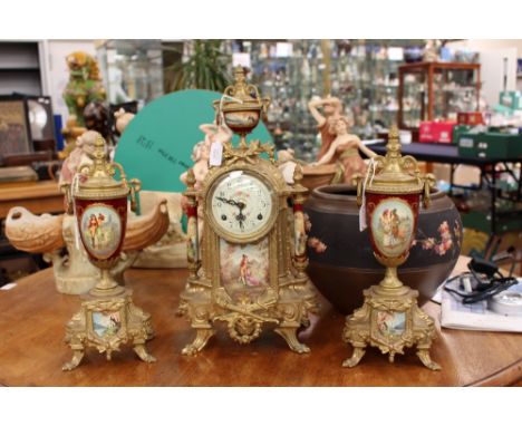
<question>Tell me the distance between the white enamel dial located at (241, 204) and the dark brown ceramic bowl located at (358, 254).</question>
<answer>0.19m or so.</answer>
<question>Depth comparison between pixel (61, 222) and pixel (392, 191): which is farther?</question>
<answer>Pixel (61, 222) is the farther one.</answer>
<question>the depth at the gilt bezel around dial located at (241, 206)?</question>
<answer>Somewhere near 1.34m.</answer>
